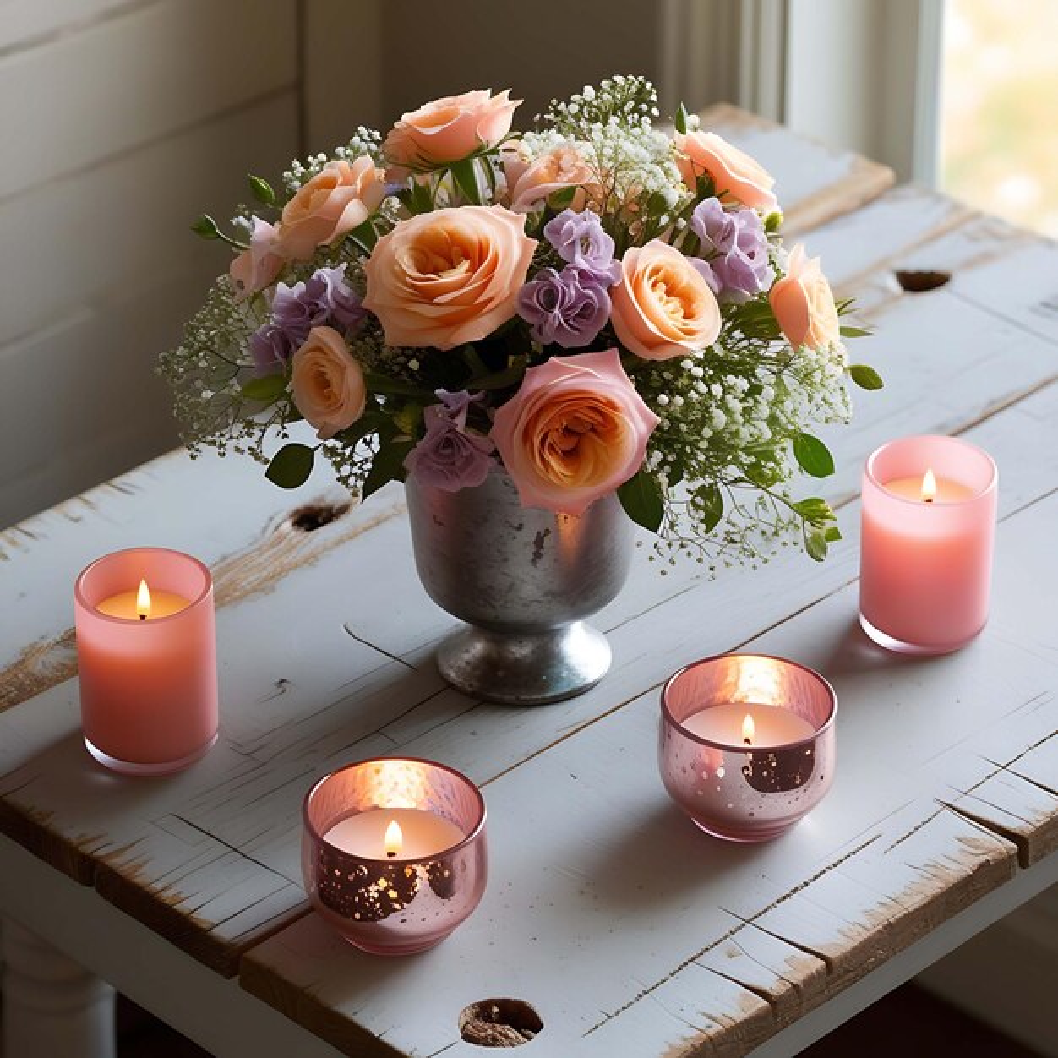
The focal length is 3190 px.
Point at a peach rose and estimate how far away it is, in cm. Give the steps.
Location: (448, 274)
Endpoints: (372, 311), (526, 235)
Span in pixels = sqrt((526 - 372)^2 + (311 - 235)^2) = 172 px
Real span ≈ 8.1 cm
Depth = focal length * real span / span in pixels = 3190 * 8.1 / 172 = 150.2 cm
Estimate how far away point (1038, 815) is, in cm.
160.0
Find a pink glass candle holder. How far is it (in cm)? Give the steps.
Location: (147, 661)
Endpoints: (142, 548), (151, 774)
Span in pixels = sqrt((151 - 142)^2 + (774 - 548)^2) = 226 px
Real span ≈ 11.6 cm
Depth = focal length * real span / span in pixels = 3190 * 11.6 / 226 = 163.7 cm
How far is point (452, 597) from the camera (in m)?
1.665
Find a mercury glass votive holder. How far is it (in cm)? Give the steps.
Location: (403, 874)
Endpoints: (386, 954), (403, 758)
Span in pixels = sqrt((403 - 386)^2 + (954 - 758)^2) = 197 px
Real span ≈ 9.3 cm
Depth = focal length * real span / span in pixels = 3190 * 9.3 / 197 = 150.6 cm
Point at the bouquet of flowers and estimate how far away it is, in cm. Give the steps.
Location: (531, 320)
Endpoints: (217, 284), (876, 376)
Span in pixels = sqrt((876 - 217)^2 + (376 - 284)^2) = 665 px
Real span ≈ 32.6 cm
Depth = focal length * real span / span in pixels = 3190 * 32.6 / 665 = 156.4 cm
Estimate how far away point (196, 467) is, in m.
1.908
